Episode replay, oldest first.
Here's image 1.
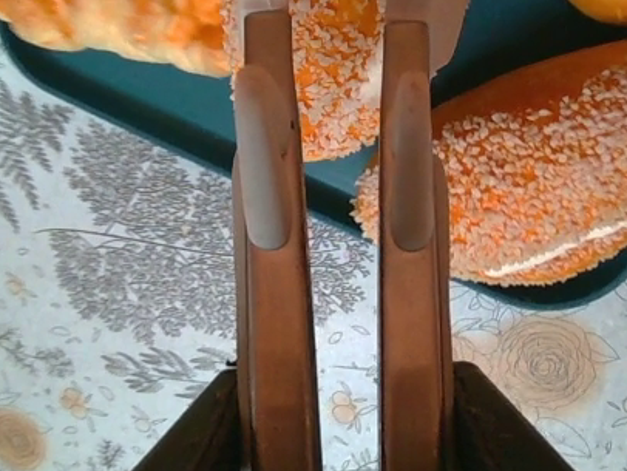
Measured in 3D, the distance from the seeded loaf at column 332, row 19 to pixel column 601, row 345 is 168 millimeters.
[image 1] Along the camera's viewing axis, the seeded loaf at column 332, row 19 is 142 millimeters out.
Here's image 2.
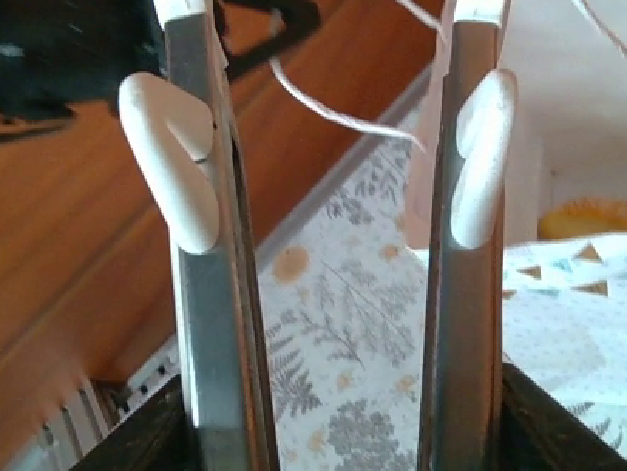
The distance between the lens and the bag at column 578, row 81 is 407 millimeters.
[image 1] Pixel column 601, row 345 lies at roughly 231 millimeters from the camera.
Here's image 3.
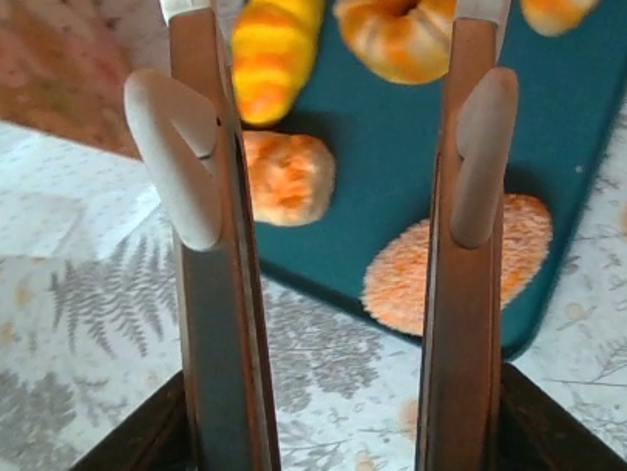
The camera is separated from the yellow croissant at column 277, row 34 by 390 millimeters.
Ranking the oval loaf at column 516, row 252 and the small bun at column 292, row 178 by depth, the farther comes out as the small bun.
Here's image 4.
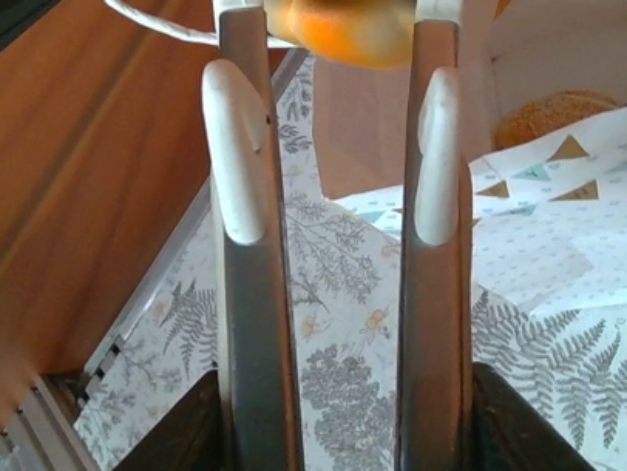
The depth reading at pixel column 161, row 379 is 578 millimeters.
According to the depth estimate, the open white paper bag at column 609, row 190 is 192 millimeters from the camera.
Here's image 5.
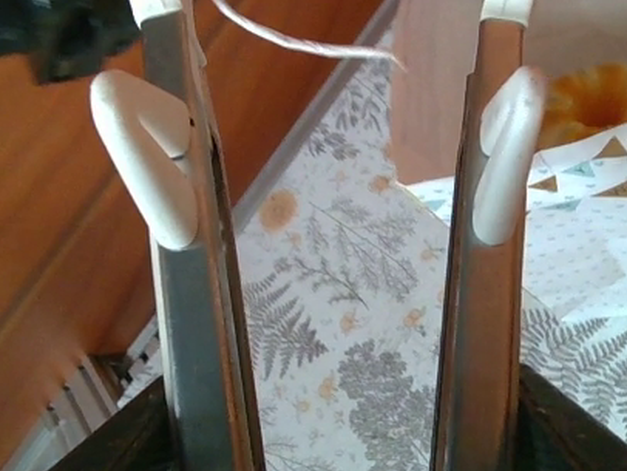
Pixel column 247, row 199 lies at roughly 687 millimeters from the camera.
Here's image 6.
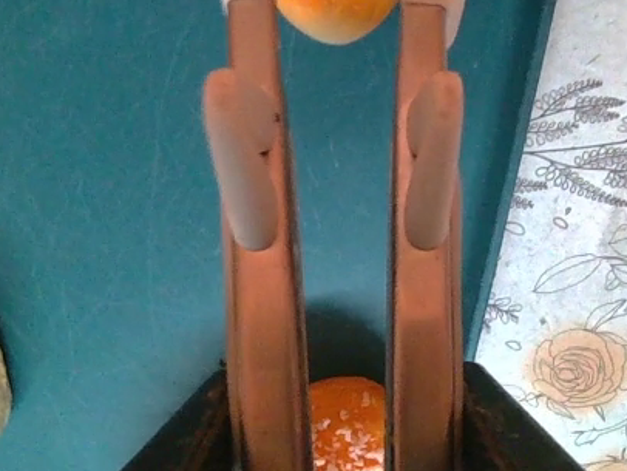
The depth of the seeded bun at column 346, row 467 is 161 millimeters.
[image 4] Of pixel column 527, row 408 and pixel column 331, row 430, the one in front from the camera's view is pixel column 527, row 408.
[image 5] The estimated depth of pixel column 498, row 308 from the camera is 81 millimeters.
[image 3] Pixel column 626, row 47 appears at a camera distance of 332 millimeters.
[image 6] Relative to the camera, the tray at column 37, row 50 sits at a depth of 181 millimeters.
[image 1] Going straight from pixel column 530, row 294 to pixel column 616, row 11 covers 101 millimeters.
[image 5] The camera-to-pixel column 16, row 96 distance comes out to 504 millimeters.
